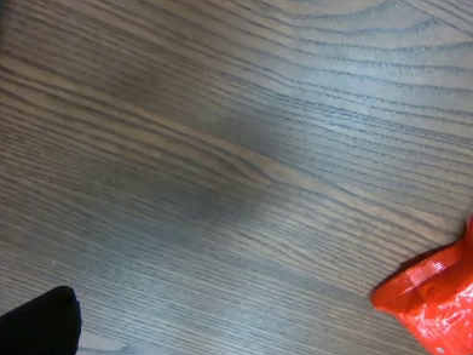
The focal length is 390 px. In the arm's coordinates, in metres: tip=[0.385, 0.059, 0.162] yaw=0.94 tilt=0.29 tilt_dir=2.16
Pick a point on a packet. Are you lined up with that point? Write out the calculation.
Packet: at (442, 295)
Where the gripper would land: (254, 172)
Offset right in the picture ≈ 0.125 m
Offset up in the picture ≈ -0.082 m
Picture right, in the arm's axes = (cos(yaw), sin(yaw)) = (cos(0.94), sin(0.94)) = (0.590, 0.808)
Picture up, in the arm's axes = (-sin(yaw), cos(yaw)) = (-0.808, 0.590)
Move = offset right × picture right + offset up × picture up = 0.125 × (0.590, 0.808) + (-0.082) × (-0.808, 0.590) = (0.140, 0.053) m
Goal = tip + move = (0.385, 0.059) + (0.140, 0.053) = (0.525, 0.112) m
Length of the move = √(0.140² + 0.053²) = 0.150 m
Lined up (within 0.02 m)? 0.150 ≥ 0.02, so no
